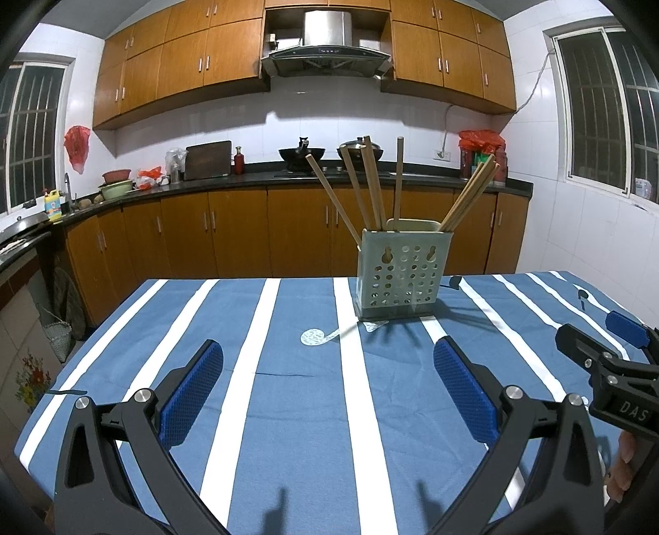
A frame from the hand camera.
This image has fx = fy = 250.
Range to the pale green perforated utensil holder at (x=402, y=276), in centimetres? I'd estimate 35.8 centimetres.
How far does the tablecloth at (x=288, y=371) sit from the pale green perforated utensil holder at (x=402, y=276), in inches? Looks like 8.0 inches.
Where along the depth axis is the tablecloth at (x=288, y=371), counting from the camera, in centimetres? It's about 28.5 centimetres away.
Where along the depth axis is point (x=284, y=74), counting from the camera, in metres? It's about 1.536 metres away.
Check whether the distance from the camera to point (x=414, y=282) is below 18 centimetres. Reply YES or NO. NO
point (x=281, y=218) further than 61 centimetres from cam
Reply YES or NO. YES
